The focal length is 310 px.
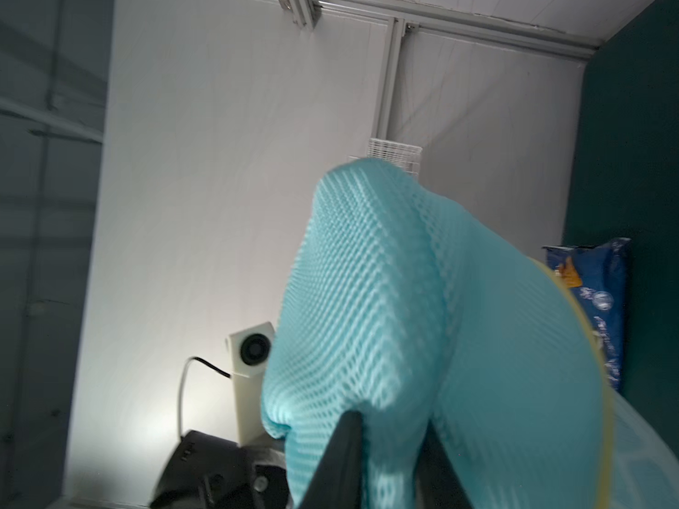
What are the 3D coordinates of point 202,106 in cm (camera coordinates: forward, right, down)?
(65.7, -26.6, -27.6)

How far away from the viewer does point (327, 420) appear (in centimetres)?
8.8

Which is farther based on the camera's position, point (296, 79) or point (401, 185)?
point (296, 79)

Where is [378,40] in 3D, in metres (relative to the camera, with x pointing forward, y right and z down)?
(0.622, 0.083, -0.405)

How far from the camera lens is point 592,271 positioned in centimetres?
41.0

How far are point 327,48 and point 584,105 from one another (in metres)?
0.51

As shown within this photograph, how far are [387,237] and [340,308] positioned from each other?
2.5 cm

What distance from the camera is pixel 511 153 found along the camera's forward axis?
0.60 metres

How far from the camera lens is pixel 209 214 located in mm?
665

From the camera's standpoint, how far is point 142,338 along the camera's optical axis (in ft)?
2.25

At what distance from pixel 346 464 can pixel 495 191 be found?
65.6 cm

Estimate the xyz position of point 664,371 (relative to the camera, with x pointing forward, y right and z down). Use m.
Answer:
(0.314, 0.378, 0.128)

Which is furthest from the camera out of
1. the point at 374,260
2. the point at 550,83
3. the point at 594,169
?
the point at 550,83

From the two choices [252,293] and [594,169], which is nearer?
[594,169]

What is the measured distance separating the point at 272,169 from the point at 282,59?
0.20m

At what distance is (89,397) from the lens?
2.292ft

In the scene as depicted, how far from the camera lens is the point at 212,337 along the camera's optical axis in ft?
2.22

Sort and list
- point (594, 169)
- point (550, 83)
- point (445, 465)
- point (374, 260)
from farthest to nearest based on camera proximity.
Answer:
point (550, 83) > point (594, 169) > point (374, 260) > point (445, 465)

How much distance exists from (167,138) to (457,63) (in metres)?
0.60

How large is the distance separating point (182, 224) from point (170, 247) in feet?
0.17

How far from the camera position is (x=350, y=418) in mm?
80

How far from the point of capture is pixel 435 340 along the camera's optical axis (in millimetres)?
79

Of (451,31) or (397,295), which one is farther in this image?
(451,31)
